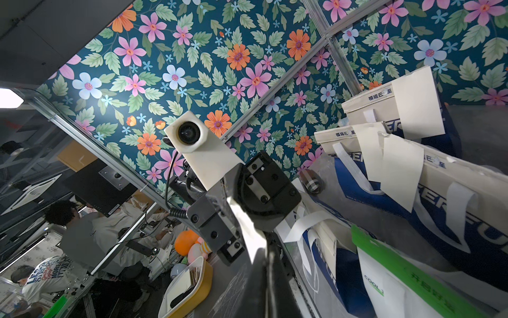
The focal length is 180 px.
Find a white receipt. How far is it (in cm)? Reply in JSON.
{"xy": [403, 154], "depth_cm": 30.5}
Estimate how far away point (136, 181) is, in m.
0.78
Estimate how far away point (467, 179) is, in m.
0.22
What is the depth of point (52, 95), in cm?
66.3
